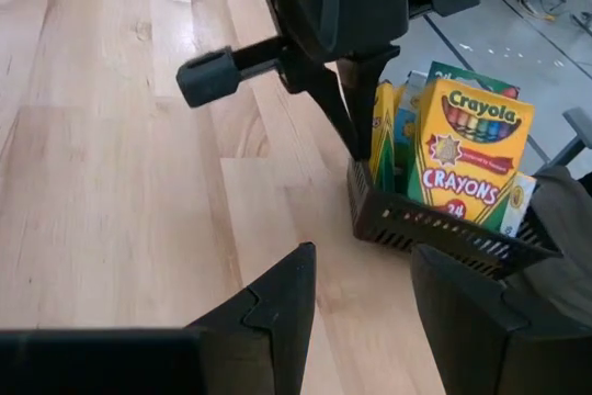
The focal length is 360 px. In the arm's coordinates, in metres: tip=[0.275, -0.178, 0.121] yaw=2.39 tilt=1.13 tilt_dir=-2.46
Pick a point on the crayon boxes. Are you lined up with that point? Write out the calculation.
Crayon boxes: at (463, 144)
Where the gripper would land, going straight down: (289, 388)
Offset right in the image ≈ 0.087 m
Offset up in the image ≈ 0.128 m
Image right, in the arm's axes = (cos(yaw), sin(yaw)) = (cos(2.39), sin(2.39)) = (-0.731, 0.683)
Image up, in the arm's axes = (-sin(yaw), cos(yaw)) = (-0.683, -0.731)
Move = offset right × image right + offset up × image up = 0.087 × (-0.731, 0.683) + 0.128 × (-0.683, -0.731) = (-0.151, -0.034) m
New position = tip + move = (0.275, -0.178) + (-0.151, -0.034) = (0.124, -0.212) m
Distance to move = √((-0.151)² + (-0.034)²) = 0.155 m
Lined up (within 0.02 m)? 0.155 ≥ 0.02, so no
